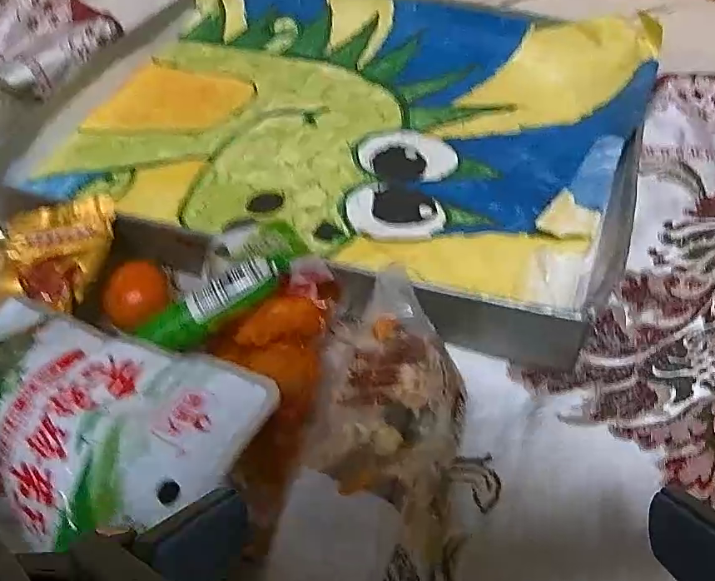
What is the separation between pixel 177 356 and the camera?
20.3cm

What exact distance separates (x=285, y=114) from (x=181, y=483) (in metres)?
0.262

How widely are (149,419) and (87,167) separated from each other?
0.244 meters

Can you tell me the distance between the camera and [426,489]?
16.4 cm

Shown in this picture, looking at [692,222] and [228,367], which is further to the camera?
[692,222]

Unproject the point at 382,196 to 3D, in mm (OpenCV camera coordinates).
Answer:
(12, -47, 310)

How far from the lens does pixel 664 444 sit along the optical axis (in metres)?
0.182

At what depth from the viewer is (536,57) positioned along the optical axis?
37.3 cm

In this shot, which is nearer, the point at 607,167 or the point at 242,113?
the point at 607,167

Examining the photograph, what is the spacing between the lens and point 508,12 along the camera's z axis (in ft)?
1.251

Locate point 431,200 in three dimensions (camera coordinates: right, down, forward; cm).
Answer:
(3.6, -4.5, 30.4)

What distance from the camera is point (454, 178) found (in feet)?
1.027

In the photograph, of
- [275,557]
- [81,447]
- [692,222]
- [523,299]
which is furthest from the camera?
[692,222]

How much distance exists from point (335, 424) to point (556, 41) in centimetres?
31.0

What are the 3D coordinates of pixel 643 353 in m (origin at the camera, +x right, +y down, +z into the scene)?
(0.117, 0.025, 0.235)

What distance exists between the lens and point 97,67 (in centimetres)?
40.3

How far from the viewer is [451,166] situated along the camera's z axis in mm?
320

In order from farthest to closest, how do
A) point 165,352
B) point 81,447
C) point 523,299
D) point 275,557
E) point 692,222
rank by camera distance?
1. point 692,222
2. point 523,299
3. point 165,352
4. point 81,447
5. point 275,557

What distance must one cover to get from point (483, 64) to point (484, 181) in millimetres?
121

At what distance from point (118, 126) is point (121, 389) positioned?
258 millimetres

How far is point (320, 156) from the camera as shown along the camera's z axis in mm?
337

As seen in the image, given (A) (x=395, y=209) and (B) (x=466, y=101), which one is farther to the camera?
(B) (x=466, y=101)

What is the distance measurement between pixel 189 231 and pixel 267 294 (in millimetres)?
57
